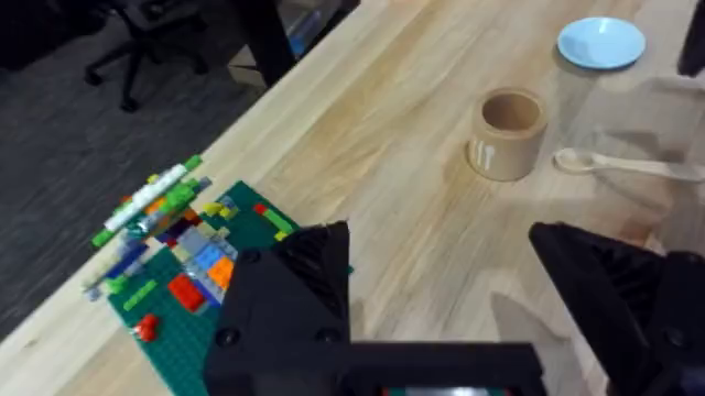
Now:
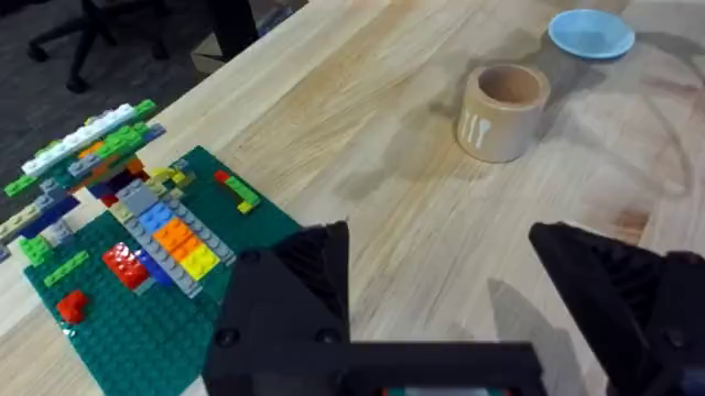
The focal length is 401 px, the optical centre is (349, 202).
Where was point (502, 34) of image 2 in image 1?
[513, 50]
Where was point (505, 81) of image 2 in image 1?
[507, 109]
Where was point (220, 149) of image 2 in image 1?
[258, 182]
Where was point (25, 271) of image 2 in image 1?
[109, 298]
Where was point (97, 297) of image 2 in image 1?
[166, 319]
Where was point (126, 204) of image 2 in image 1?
[184, 247]
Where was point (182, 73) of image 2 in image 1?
[221, 85]
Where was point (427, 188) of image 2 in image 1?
[441, 209]
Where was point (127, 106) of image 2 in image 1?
[179, 165]
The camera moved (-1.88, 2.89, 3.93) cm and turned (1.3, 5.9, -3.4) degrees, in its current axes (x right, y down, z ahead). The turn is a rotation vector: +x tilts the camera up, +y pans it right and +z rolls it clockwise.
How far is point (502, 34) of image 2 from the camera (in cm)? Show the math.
Same point in image 1: (513, 50)
Lens distortion: small
Without the rotation = (513, 50) rotated by (-1.3, -5.9, 3.4) degrees = (473, 74)
Shift in y = 74 - 34 = 40 px
Pixels from centre = 74 - 202 = -128 px
Depth = (focal length * move down - pixels from centre * move ahead) / shift = (401 * 2.89 - (-128) * 3.93) / 40 = (1158.89 - (-503.04)) / 40 = 1661.93 / 40 = 41.5 cm
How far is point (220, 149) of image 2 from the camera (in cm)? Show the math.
Same point in image 1: (258, 182)
Lens distortion: small
Without the rotation = (258, 182) rotated by (-1.3, -5.9, 3.4) degrees = (215, 184)
Shift in y = 184 - 149 = 35 px
Pixels from centre = 184 - 202 = -18 px
Depth = (focal length * move down - pixels from centre * move ahead) / shift = (401 * 2.89 - (-18) * 3.93) / 35 = (1158.89 - (-70.74)) / 35 = 1229.63 / 35 = 35.1 cm
